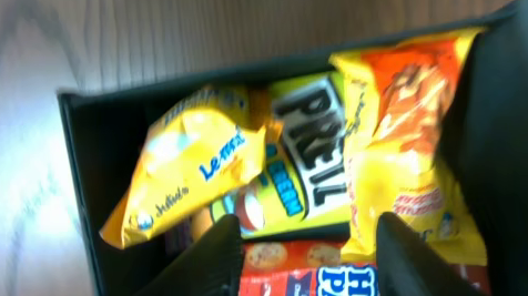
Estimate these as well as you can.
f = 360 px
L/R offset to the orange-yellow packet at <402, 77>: Right 4cm.
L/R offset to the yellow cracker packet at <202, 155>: Left 4cm.
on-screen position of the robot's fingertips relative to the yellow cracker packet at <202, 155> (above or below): Below.
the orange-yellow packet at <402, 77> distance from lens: 15cm.
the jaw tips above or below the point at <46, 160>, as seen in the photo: Below.
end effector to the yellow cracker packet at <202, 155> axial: 5cm.
